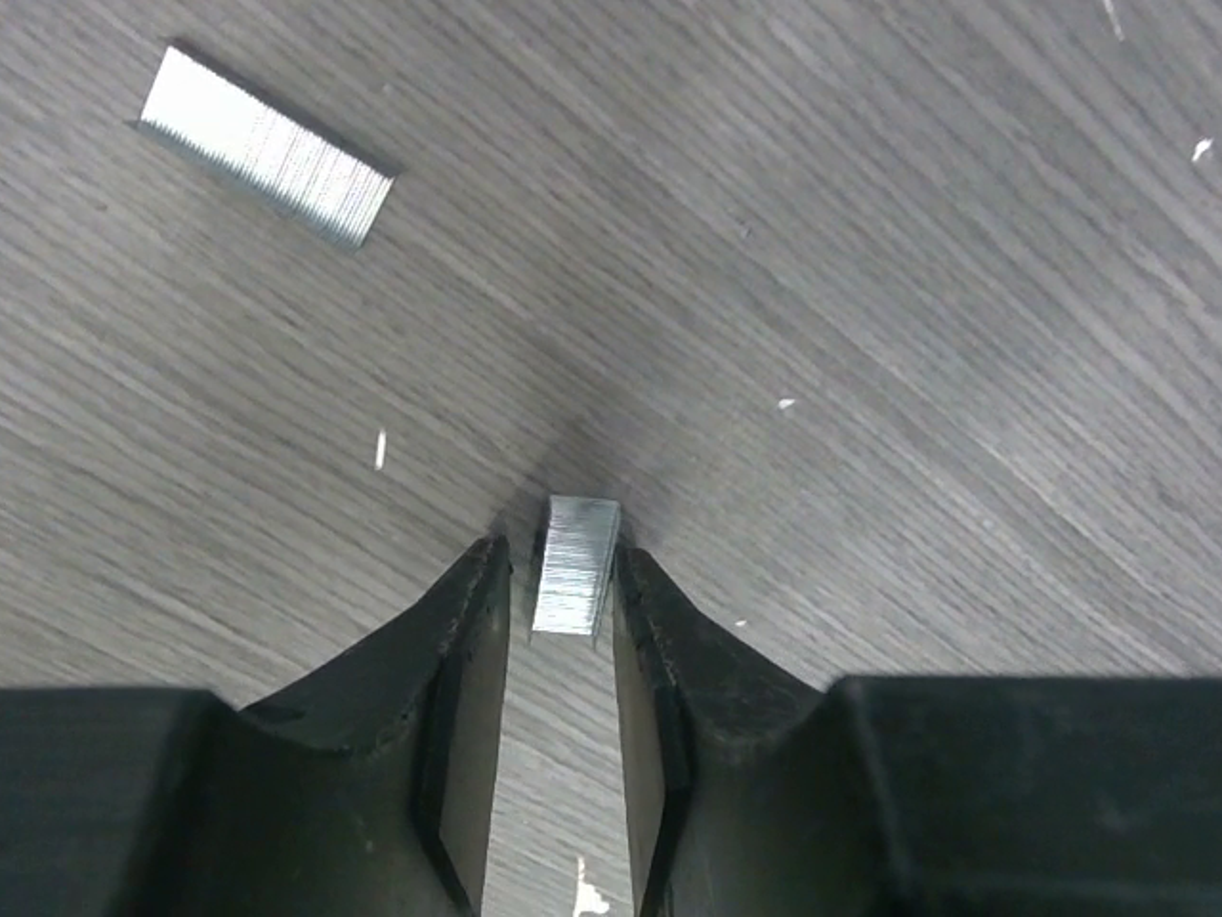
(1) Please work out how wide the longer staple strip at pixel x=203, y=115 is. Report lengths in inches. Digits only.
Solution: 0.4
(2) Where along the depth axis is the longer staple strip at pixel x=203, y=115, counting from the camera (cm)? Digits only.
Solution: 11.7
